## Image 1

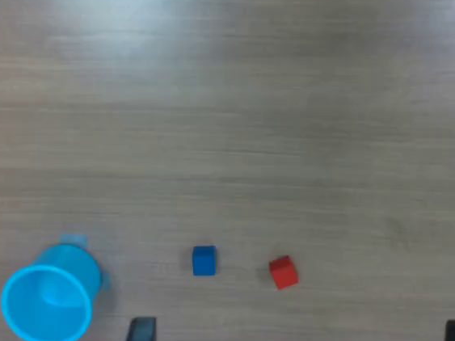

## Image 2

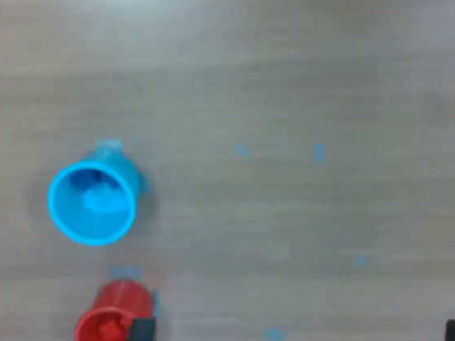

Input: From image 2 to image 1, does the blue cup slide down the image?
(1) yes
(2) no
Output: (1) yes
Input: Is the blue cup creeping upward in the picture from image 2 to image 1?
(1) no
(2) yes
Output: (1) no
